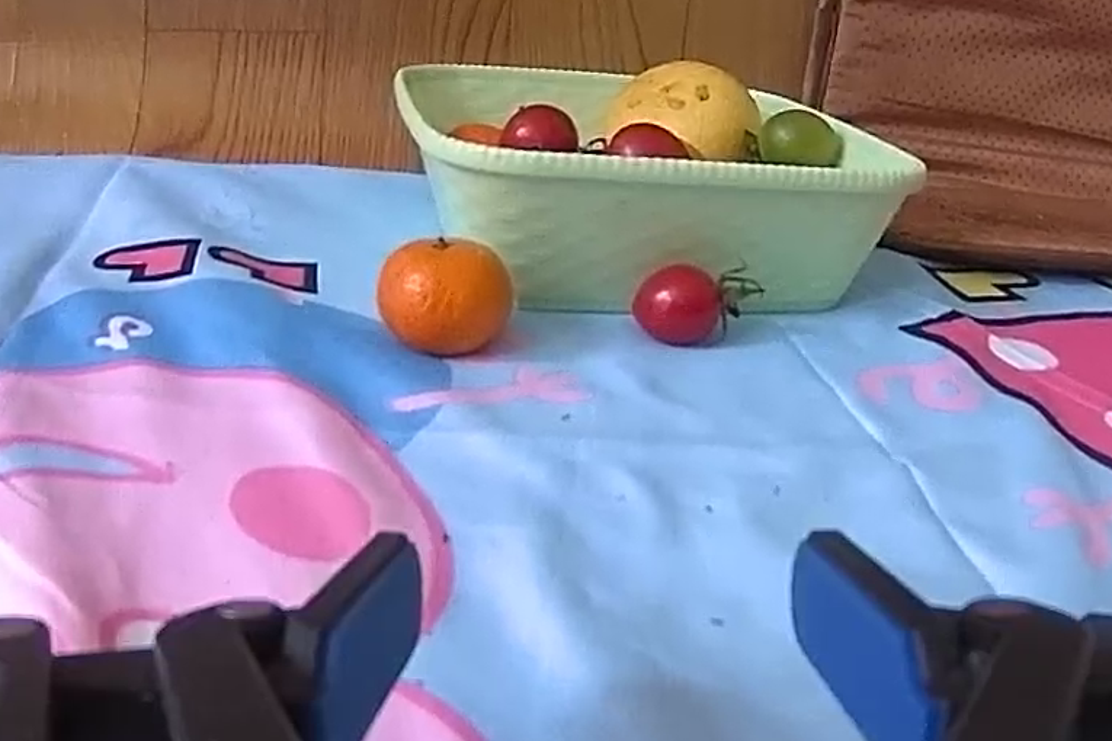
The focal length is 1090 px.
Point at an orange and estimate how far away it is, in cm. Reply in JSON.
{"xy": [446, 292], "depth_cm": 29.0}
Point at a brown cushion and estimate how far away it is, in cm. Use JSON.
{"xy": [1069, 3], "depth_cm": 54.6}
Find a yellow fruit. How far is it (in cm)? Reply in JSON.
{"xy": [688, 95], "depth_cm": 42.8}
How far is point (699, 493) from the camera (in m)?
0.252
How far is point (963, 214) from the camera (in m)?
0.484
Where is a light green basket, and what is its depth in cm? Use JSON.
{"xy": [583, 227], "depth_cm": 32.4}
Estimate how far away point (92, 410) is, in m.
0.246
